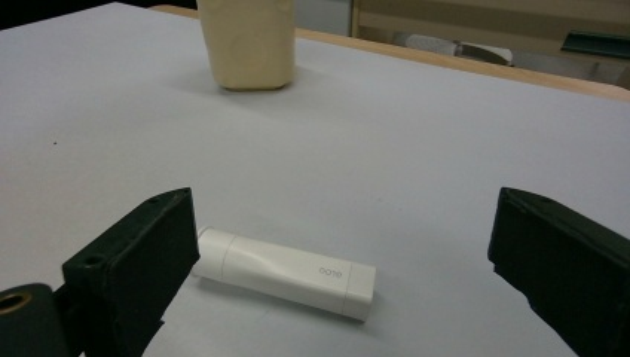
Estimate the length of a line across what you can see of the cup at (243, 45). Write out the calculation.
Physical span ≈ 7.9 cm
Endpoints: (205, 45), (293, 45)
Span in the image = 293 − 205 = 88 px
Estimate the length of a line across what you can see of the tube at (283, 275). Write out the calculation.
Physical span ≈ 2.3 cm
Endpoints: (278, 297), (290, 248)
Span in the image = √((290 − 278)² + (297 − 248)²) = 50 px
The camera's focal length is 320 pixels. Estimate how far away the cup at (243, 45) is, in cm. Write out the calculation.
Distance = focal length × physical span / span in the image = 320 × 7.9 / 88 = 28.7 cm
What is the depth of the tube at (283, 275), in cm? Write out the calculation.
Distance = focal length × physical span / span in the image = 320 × 2.3 / 50 = 14.7 cm
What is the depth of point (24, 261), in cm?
17.6
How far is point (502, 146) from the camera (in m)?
0.25
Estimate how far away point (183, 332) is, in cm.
14.6
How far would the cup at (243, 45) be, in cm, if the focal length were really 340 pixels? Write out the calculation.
Distance = focal length × physical span / span in the image = 340 × 7.9 / 88 = 30.5 cm
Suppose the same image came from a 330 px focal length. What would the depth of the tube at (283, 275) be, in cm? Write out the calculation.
Distance = focal length × physical span / span in the image = 330 × 2.3 / 50 = 15.2 cm
